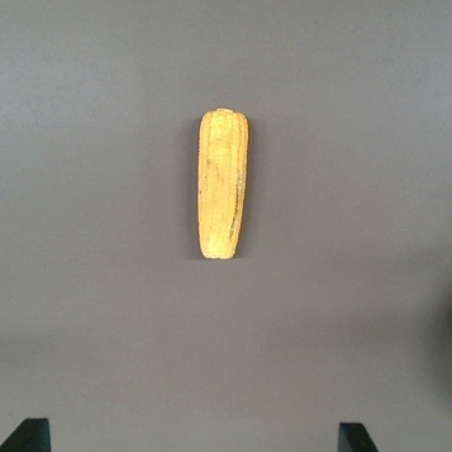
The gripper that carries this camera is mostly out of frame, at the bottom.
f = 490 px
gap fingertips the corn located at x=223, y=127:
37 cm
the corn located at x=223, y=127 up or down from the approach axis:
up
